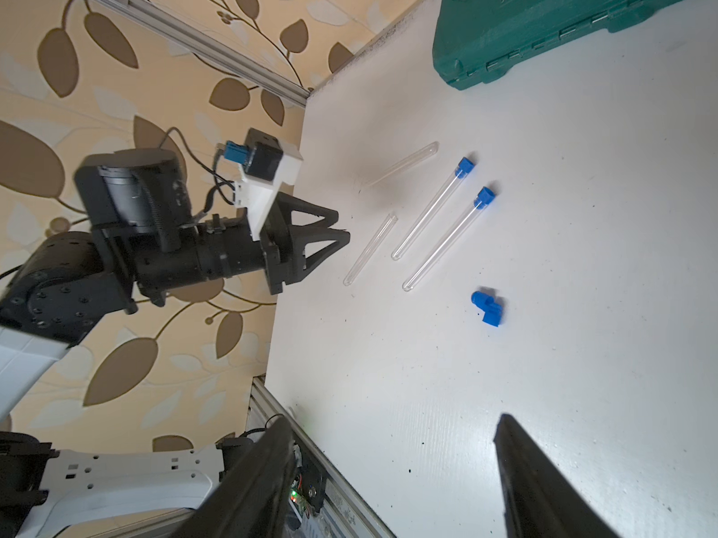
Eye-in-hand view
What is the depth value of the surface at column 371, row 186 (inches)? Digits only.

19.8

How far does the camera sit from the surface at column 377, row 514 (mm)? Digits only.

405

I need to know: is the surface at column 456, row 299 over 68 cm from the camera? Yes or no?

no

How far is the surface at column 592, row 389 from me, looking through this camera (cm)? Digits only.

22.4

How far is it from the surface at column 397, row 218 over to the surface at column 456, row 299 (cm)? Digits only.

15.2

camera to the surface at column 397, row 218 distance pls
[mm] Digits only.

437

